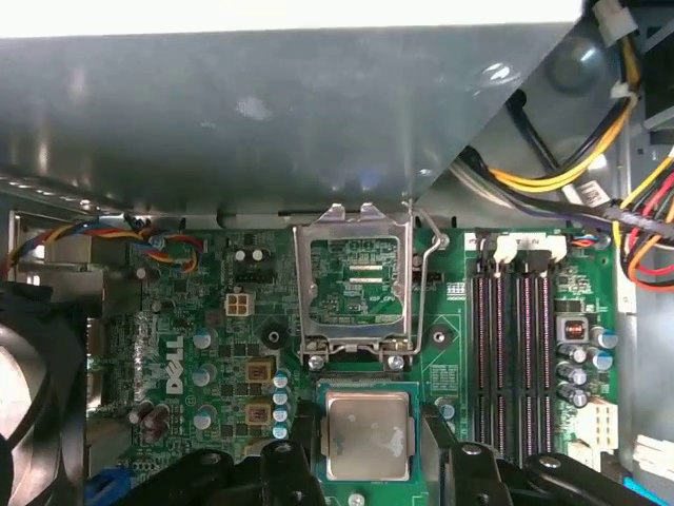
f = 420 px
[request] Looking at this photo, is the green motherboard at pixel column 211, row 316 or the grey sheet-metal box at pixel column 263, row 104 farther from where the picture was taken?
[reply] the green motherboard
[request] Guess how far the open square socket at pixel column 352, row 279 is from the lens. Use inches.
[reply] ~7.4 in
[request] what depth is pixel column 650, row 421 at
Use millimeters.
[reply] ~198 mm
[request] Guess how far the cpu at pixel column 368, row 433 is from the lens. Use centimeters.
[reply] ~15.3 cm
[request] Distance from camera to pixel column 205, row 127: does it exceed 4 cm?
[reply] yes
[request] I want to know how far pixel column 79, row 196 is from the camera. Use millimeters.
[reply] ~158 mm
